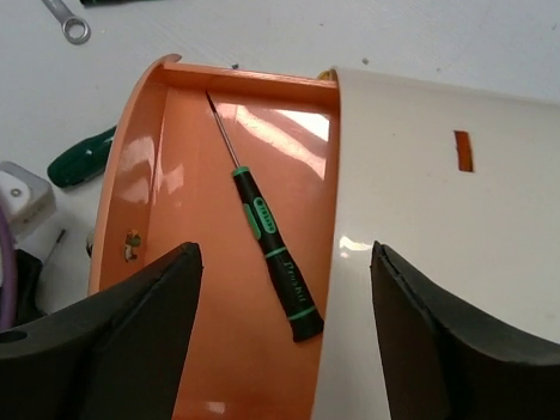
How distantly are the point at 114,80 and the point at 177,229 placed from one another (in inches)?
9.86

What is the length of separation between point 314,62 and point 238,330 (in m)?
0.29

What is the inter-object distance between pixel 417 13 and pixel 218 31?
19.7 centimetres

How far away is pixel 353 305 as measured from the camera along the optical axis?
186 millimetres

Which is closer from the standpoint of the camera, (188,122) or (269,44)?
(188,122)

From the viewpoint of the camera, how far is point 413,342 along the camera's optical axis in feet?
0.31

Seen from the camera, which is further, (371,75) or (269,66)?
(269,66)

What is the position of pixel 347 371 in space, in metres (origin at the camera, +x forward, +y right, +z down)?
(0.189, 0.027, 0.065)

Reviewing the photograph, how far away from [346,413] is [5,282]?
219mm

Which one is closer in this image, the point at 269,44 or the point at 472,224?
the point at 472,224

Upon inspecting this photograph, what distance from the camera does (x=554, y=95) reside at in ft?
1.48

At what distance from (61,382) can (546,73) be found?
1.679 ft

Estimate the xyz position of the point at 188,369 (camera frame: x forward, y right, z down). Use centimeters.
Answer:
(25.5, -4.9, 8.5)

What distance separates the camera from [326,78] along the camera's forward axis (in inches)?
9.92

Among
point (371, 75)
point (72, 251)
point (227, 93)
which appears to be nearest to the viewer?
point (371, 75)

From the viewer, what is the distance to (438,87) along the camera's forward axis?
23.9cm

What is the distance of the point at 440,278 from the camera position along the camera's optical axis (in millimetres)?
188

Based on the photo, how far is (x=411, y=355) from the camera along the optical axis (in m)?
0.10

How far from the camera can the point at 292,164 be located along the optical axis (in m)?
0.26

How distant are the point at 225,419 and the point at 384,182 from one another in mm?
151

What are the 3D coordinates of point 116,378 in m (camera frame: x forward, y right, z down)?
(0.087, -0.029, 0.031)

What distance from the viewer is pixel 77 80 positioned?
0.45 m

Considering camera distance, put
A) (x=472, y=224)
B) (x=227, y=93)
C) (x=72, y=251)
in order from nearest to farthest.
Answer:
(x=472, y=224)
(x=227, y=93)
(x=72, y=251)
